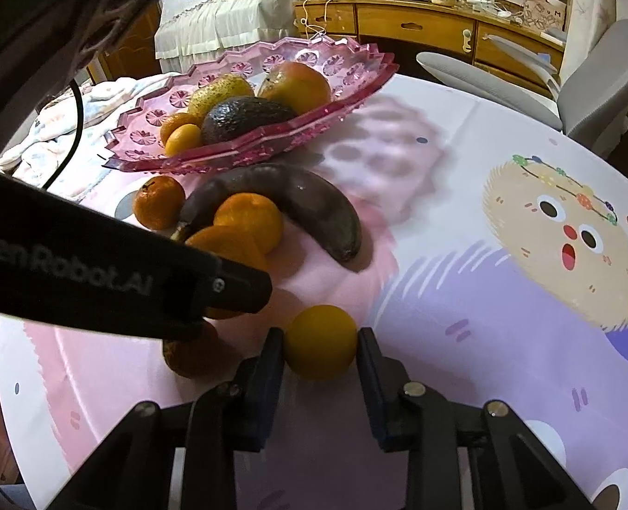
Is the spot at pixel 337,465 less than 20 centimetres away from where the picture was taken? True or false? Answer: True.
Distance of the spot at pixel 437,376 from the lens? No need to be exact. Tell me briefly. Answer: Somewhere near 12 centimetres.
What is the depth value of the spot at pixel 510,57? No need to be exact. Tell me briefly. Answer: 60 centimetres or so.
